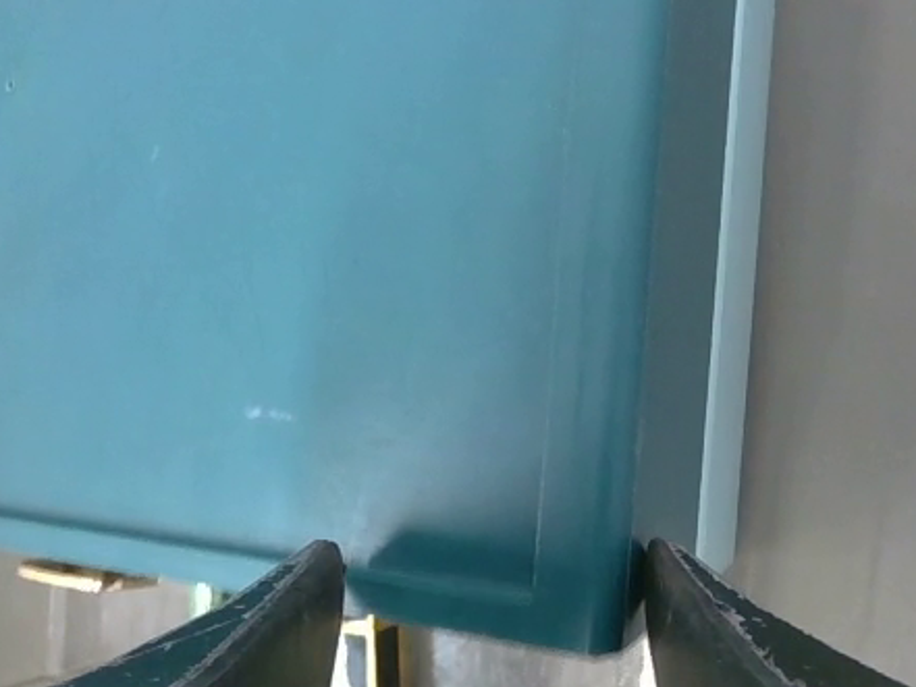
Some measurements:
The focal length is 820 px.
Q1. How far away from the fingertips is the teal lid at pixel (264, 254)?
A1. 7.7 cm

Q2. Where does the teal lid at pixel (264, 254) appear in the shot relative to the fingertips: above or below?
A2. above

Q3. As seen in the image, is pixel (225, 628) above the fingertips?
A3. no

